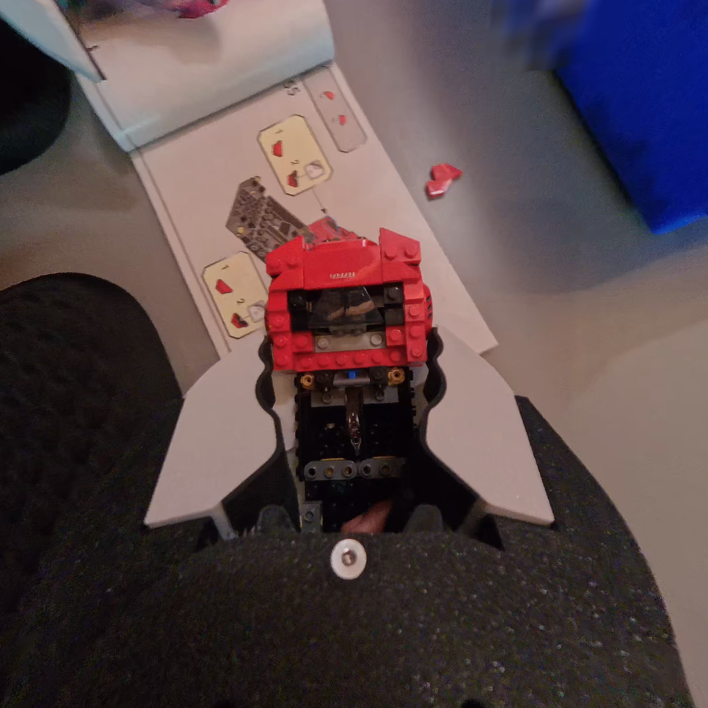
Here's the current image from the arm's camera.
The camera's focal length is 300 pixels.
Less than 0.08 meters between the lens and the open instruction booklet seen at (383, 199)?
No
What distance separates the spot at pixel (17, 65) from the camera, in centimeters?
16.2
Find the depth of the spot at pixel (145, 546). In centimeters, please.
5.5
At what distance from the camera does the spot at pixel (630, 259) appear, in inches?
6.0
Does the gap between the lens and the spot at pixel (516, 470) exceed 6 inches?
No
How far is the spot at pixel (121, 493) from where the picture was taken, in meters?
0.064
